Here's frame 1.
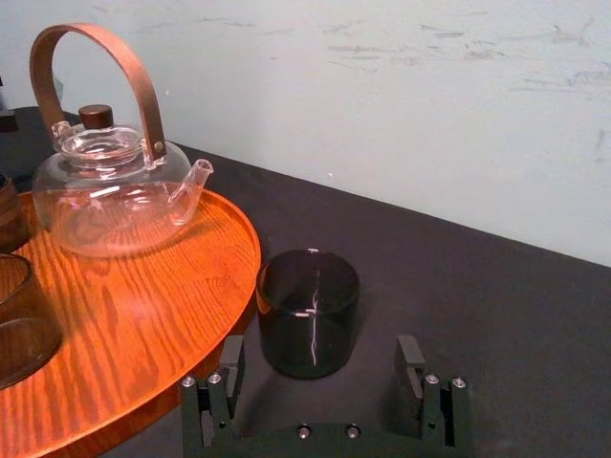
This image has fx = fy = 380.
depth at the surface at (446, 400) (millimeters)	144
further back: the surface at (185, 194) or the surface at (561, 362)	surface at (185, 194)
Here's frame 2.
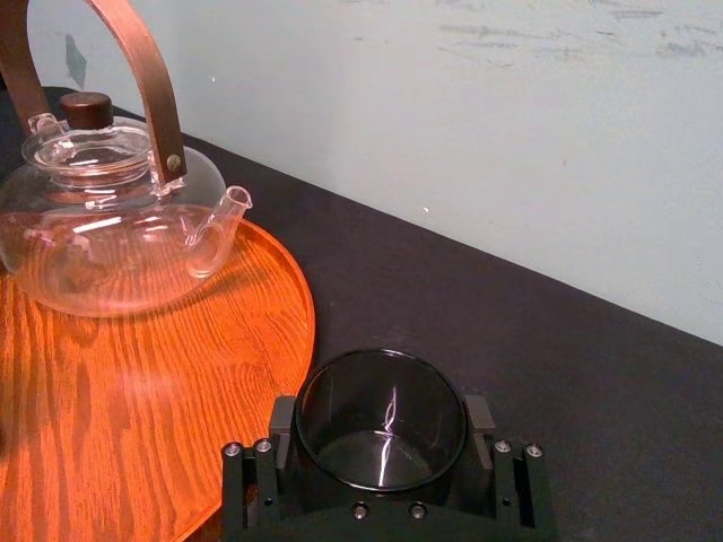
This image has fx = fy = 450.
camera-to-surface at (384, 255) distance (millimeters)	363
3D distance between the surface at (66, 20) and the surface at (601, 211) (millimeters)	760
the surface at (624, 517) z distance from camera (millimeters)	198
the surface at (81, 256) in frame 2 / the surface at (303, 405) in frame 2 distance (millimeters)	170
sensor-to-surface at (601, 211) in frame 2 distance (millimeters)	316
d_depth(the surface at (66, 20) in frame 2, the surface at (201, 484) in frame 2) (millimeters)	444
